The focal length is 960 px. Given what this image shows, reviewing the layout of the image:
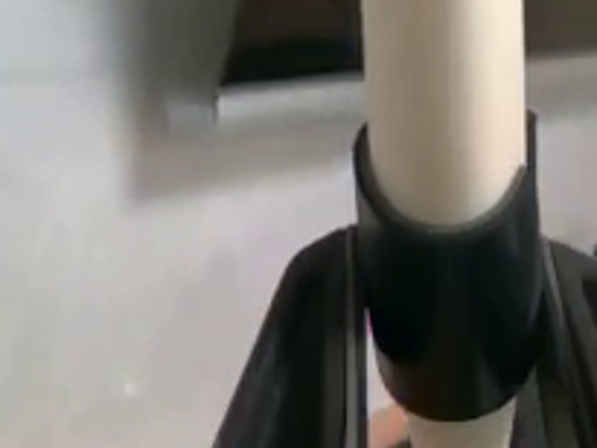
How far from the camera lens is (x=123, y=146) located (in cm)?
64.5

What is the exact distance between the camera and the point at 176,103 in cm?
66.9

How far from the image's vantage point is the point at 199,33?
67.1cm

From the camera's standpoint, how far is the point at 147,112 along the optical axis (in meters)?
0.654

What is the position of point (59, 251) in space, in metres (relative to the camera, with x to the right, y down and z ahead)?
(-0.154, 0.018, 0.625)

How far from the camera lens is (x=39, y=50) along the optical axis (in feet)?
1.924

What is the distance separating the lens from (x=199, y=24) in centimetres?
67.0

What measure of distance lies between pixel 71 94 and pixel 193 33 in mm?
104

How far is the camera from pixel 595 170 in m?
1.045

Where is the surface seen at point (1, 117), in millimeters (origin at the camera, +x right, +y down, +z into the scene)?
(-173, -61, 576)

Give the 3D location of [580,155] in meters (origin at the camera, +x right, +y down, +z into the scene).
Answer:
(0.302, -0.075, 1.010)

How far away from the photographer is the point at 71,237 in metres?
0.629

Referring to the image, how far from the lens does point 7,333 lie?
1.997ft
